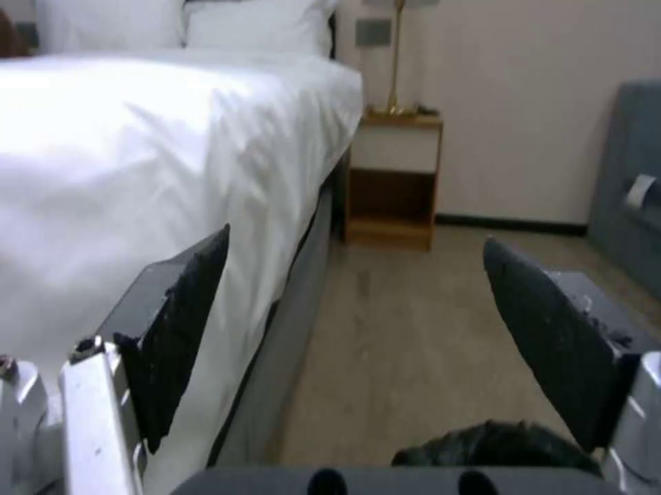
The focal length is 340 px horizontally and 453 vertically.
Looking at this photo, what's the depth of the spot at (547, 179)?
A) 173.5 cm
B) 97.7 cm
A

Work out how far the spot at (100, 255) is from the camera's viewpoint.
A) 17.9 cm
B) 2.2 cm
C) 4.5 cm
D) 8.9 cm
A

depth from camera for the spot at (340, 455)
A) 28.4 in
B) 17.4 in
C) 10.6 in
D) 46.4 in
A

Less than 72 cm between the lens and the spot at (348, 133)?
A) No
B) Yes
A

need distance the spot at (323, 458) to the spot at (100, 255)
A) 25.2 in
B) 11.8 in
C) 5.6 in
A

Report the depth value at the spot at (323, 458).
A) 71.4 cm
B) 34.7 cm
A

